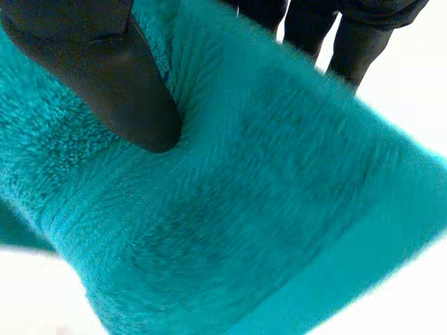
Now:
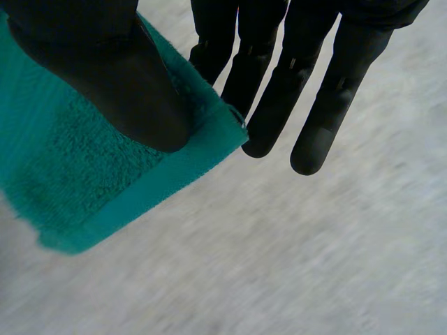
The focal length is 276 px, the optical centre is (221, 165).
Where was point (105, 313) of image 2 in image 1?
out of view
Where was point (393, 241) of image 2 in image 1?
out of view
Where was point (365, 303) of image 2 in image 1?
out of view
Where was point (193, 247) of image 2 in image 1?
out of view
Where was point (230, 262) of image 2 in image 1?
out of view
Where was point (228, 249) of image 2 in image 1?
out of view
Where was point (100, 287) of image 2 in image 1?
out of view
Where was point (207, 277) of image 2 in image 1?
out of view
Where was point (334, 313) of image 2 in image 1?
out of view
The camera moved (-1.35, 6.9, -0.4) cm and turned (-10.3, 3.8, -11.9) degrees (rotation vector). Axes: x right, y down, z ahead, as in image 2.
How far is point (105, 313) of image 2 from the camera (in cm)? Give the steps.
In image 1: out of view, so can't triangulate
Depth by eye ~ 39.2 cm
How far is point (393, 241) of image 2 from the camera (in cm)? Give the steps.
In image 1: out of view, so can't triangulate
Depth by eye ~ 47.0 cm
